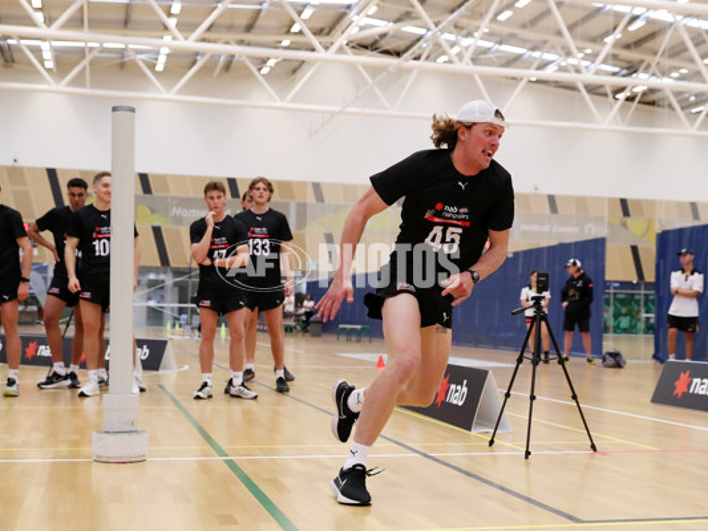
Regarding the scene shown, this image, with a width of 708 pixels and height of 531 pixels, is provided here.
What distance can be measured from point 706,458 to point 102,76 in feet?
75.6

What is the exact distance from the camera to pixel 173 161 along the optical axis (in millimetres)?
25162

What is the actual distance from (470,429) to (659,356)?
10716 mm

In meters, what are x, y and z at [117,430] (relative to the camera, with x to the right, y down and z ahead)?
(-1.18, 0.82, 4.14)

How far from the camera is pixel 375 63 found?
17.7m

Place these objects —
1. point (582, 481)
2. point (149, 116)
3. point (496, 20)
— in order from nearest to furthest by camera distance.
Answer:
point (582, 481) < point (496, 20) < point (149, 116)

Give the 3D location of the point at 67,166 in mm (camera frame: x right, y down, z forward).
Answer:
(-8417, -2903, 24378)

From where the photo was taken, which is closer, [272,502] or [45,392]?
[272,502]

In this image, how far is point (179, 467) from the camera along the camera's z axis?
13.2ft

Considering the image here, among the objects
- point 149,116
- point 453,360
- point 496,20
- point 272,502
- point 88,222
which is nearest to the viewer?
point 272,502

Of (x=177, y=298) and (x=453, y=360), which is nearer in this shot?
(x=453, y=360)

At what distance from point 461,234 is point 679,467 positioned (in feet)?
6.26

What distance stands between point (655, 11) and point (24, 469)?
15.5m

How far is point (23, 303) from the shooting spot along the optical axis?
23.7 meters

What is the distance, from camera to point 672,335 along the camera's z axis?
12.8m

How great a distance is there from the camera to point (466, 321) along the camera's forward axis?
20643 mm

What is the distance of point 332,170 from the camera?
25680 millimetres

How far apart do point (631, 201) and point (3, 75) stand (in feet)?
65.8

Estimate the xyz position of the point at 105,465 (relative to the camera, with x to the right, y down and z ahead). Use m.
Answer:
(-1.20, 0.97, 4.03)

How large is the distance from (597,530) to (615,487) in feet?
2.88

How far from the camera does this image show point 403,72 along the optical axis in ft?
79.5

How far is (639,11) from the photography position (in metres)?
16.5

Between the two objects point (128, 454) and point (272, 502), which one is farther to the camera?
point (128, 454)
